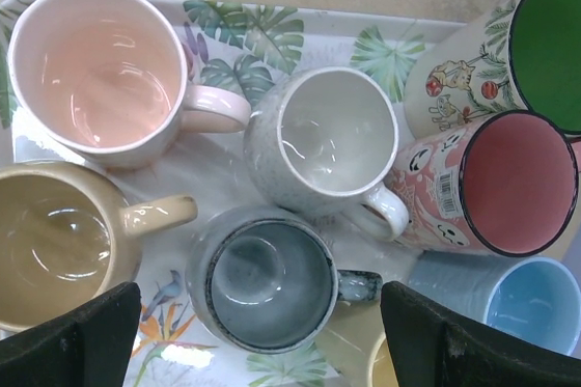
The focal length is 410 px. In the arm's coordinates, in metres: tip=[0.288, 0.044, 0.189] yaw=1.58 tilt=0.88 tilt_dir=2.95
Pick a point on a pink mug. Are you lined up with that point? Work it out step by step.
Pink mug: at (488, 186)
Spot straight below the gripper: (214, 260)
Error right in the picture ≈ 0.197 m
Error up in the picture ≈ 0.053 m
Picture right, in the arm's axes = (cos(yaw), sin(yaw)) = (cos(1.58), sin(1.58)) = (-0.009, 1.000)
Picture up, in the arm's axes = (-sin(yaw), cos(yaw)) = (-1.000, -0.009)
Move = error right · picture right + error up · picture up = 0.197 · (-0.009, 1.000) + 0.053 · (-1.000, -0.009) = (-0.055, 0.197) m
Target = tip + move = (0.288, 0.044) + (-0.055, 0.197) = (0.233, 0.241) m
Length of the move = √((-0.055)² + 0.197²) = 0.205 m
Lined up (within 0.02 m)? 0.205 ≥ 0.02, so no
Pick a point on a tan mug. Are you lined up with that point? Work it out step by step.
Tan mug: at (43, 236)
Spot straight below the gripper: (214, 260)
Error right in the picture ≈ -0.114 m
Error up in the picture ≈ 0.019 m
Picture right, in the arm's axes = (cos(yaw), sin(yaw)) = (cos(1.58), sin(1.58)) = (-0.009, 1.000)
Picture up, in the arm's axes = (-sin(yaw), cos(yaw)) = (-1.000, -0.009)
Move = error right · picture right + error up · picture up = -0.114 · (-0.009, 1.000) + 0.019 · (-1.000, -0.009) = (-0.018, -0.114) m
Target = tip + move = (0.288, 0.044) + (-0.018, -0.114) = (0.270, -0.070) m
Length of the move = √((-0.018)² + (-0.114)²) = 0.115 m
Lined up (within 0.02 m)? 0.115 ≥ 0.02, so no
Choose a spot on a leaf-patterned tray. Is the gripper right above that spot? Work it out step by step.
Leaf-patterned tray: at (243, 48)
Spot straight below the gripper: (214, 260)
Error right in the picture ≈ 0.025 m
Error up in the picture ≈ 0.163 m
Picture right, in the arm's axes = (cos(yaw), sin(yaw)) = (cos(1.58), sin(1.58)) = (-0.009, 1.000)
Picture up, in the arm's axes = (-sin(yaw), cos(yaw)) = (-1.000, -0.009)
Move = error right · picture right + error up · picture up = 0.025 · (-0.009, 1.000) + 0.163 · (-1.000, -0.009) = (-0.163, 0.024) m
Target = tip + move = (0.288, 0.044) + (-0.163, 0.024) = (0.125, 0.068) m
Length of the move = √((-0.163)² + 0.024²) = 0.165 m
Lined up (within 0.02 m)? 0.165 ≥ 0.02, so no
